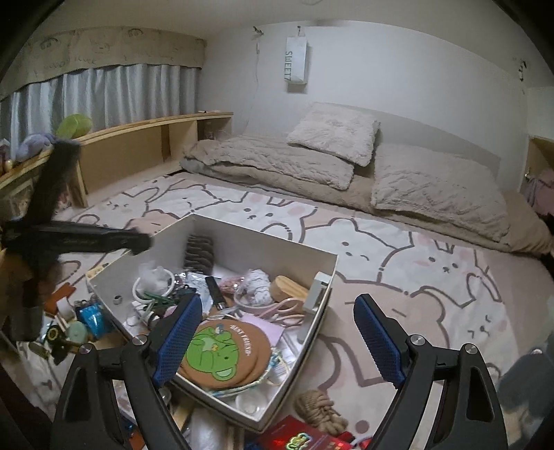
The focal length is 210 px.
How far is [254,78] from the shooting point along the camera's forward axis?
3.488 feet

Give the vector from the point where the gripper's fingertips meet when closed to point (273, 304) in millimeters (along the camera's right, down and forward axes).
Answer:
(-11, 71, 205)

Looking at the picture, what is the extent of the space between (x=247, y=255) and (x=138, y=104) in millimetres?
1192

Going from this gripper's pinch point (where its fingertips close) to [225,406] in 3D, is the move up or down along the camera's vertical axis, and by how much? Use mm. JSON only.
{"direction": "down", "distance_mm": 98}

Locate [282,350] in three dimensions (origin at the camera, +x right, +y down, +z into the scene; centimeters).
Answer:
(0.4, 16.5, 28.6)

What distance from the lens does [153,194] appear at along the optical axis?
0.765 meters

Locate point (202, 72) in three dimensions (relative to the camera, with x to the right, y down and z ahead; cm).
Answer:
(-56.3, -121.7, 114.7)

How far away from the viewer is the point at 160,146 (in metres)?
1.090

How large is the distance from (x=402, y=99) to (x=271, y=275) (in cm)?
111.4

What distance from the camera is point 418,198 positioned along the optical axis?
66.3 centimetres

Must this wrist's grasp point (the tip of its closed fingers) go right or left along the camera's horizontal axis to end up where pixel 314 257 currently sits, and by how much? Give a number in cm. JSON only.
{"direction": "right", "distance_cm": 5.6}

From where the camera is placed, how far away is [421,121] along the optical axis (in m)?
0.819

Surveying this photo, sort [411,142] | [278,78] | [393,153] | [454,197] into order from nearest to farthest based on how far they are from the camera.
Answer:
[454,197]
[393,153]
[411,142]
[278,78]

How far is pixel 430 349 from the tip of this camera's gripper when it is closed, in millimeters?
91

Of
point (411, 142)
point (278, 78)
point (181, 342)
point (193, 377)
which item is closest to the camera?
point (181, 342)

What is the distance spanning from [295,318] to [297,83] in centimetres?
116.0

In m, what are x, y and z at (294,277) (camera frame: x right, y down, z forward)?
(0.027, 0.070, 0.377)

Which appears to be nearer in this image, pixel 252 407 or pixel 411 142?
pixel 252 407

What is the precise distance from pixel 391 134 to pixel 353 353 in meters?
1.081

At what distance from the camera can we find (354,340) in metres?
0.315

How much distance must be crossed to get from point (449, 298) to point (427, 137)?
91.1 cm

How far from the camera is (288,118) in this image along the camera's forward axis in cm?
113.0

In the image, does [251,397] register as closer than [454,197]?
Yes

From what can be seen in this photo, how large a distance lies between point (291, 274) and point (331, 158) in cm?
67.2

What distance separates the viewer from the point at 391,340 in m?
0.074

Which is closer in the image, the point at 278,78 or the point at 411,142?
the point at 411,142

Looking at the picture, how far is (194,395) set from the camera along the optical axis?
17.8 cm
